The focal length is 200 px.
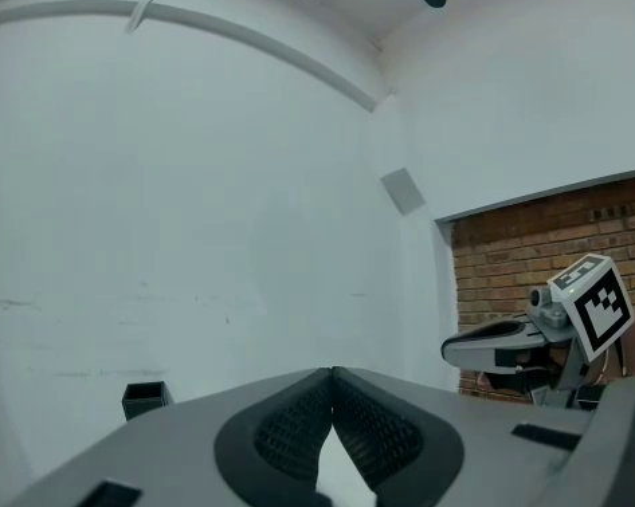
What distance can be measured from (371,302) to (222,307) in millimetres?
578

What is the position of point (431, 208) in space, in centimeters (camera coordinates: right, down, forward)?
(58.9, -24.4, 95.8)

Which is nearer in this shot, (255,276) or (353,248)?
(255,276)

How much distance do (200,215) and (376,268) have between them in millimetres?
701

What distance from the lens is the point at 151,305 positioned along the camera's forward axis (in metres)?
0.406

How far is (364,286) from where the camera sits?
31.93 inches

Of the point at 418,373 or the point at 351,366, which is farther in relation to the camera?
the point at 418,373

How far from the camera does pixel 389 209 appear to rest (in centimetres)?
102.0

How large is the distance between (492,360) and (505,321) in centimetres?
6.8

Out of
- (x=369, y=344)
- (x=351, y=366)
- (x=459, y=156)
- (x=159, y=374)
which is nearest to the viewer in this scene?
(x=159, y=374)

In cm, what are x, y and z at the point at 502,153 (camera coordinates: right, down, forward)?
(86.7, -50.4, 70.4)

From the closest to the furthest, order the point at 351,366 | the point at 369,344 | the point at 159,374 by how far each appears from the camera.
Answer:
the point at 159,374
the point at 351,366
the point at 369,344

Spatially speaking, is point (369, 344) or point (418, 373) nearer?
point (369, 344)

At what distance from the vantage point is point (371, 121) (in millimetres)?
1116

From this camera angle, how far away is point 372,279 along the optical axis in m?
0.848

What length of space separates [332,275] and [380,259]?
0.977 ft

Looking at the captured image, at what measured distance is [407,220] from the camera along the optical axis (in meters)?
1.039

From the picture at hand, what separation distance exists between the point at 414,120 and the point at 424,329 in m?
1.232

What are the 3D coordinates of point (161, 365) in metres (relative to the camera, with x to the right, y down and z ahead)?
(-0.385, 0.263, 0.388)

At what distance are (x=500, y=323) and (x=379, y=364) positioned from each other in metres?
0.732

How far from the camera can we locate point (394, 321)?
0.890 meters

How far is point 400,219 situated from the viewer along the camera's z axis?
3.497 ft

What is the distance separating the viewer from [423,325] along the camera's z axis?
0.898 metres
